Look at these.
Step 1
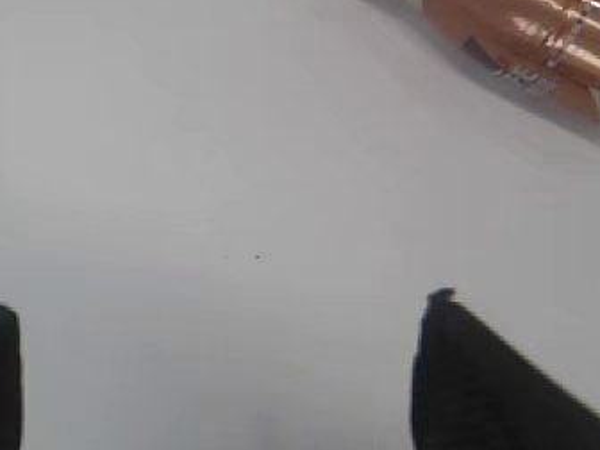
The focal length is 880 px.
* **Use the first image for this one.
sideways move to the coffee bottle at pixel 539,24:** right 124 mm
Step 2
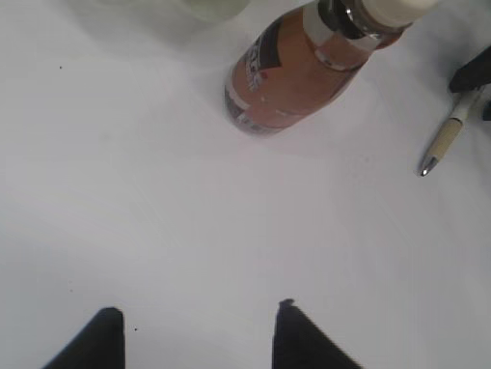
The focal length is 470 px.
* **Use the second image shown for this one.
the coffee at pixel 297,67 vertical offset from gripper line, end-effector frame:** up 56 mm
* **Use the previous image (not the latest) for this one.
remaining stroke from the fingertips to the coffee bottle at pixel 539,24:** 224 mm
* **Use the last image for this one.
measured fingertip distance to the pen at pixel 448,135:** 333 mm
